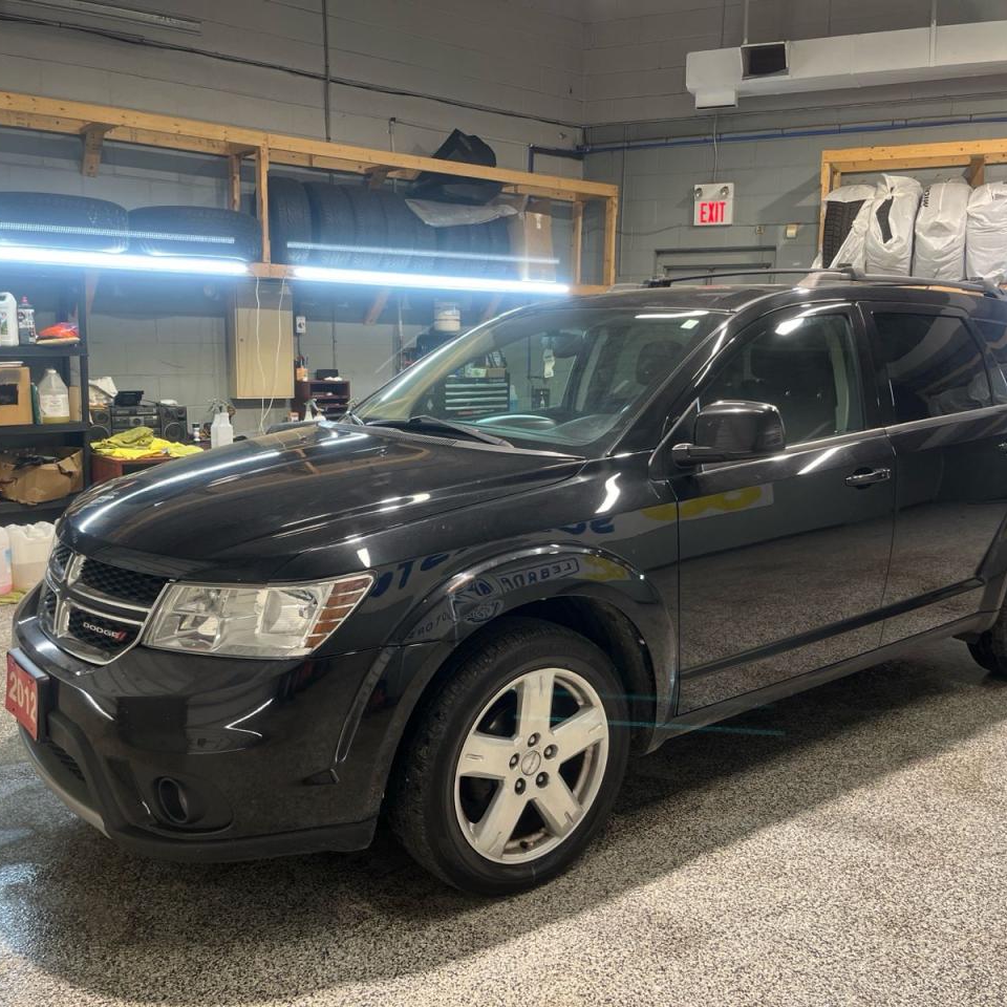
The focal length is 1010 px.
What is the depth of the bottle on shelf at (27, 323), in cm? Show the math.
Endpoints: (24, 296), (29, 344)
Actual size ≈ 26.3 cm
Size in the image = √((29 − 24)² + (344 − 296)²) = 48 px
Depth = focal length × actual size ÷ size in the image = 1010 × 26.3 ÷ 48 = 553.4 cm
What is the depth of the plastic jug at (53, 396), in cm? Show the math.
Endpoints: (50, 368), (54, 424)
Actual size ≈ 30.6 cm
Size in the image = √((54 − 50)² + (424 − 368)²) = 56 px
Depth = focal length × actual size ÷ size in the image = 1010 × 30.6 ÷ 56 = 551.9 cm
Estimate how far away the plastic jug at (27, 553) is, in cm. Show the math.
Endpoints: (27, 524), (27, 591)
Actual size ≈ 33.6 cm
Size in the image = 591 − 524 = 67 px
Depth = focal length × actual size ÷ size in the image = 1010 × 33.6 ÷ 67 = 506.5 cm
